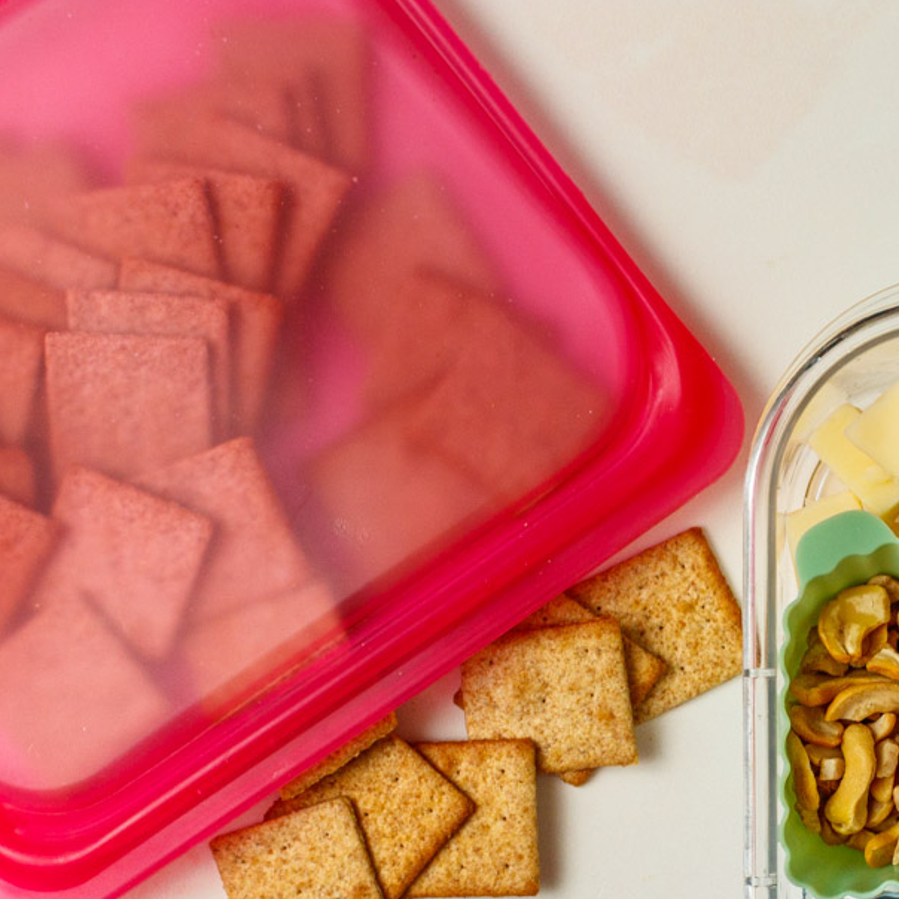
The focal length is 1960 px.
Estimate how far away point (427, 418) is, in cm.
42.0
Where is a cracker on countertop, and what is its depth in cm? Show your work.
Location: (673, 616)
Opposite edges: (642, 549), (709, 689)
Size in pixels = sqrt((709 - 642)^2 + (689 - 549)^2) = 155 px
True size ≈ 3.4 cm
Distance = focal length * true size / size in pixels = 1960 * 3.4 / 155 = 43.0 cm
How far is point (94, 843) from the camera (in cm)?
42.4
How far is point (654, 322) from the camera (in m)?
0.427
